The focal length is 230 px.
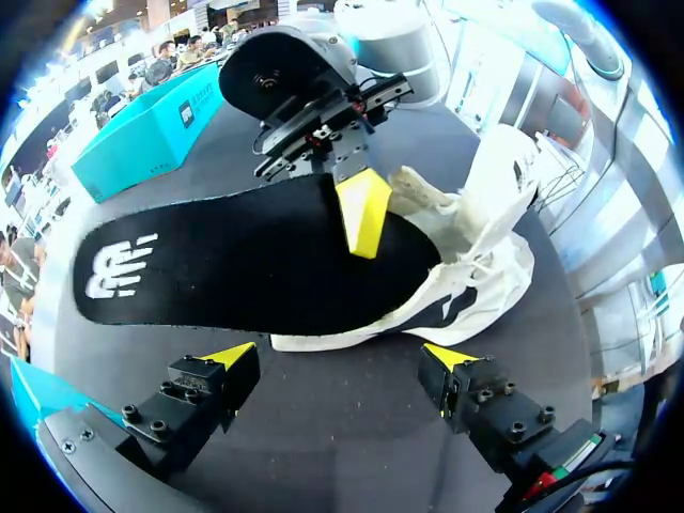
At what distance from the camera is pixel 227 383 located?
0.068 metres

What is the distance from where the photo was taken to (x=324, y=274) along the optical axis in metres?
0.101

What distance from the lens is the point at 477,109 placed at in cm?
210.3

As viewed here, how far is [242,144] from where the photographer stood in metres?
0.342

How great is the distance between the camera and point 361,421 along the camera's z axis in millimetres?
158

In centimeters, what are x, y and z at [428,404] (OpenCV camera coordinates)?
(8.0, 13.0, 16.4)

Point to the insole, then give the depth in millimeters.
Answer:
[247, 267], 84 millimeters

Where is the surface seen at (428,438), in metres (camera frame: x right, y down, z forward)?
(0.080, 0.161, 0.147)

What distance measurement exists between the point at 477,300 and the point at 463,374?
11.3cm

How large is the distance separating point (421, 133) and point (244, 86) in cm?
38.5

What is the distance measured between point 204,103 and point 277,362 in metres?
0.569

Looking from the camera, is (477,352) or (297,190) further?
(477,352)

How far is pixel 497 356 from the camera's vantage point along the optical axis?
183 mm

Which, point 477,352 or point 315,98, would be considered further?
point 477,352

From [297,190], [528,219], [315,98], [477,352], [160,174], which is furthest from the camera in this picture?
[160,174]

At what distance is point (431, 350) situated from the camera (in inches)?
3.61

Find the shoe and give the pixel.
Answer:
[480, 246]

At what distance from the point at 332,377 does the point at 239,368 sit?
4.58 inches

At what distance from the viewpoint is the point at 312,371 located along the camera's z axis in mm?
179
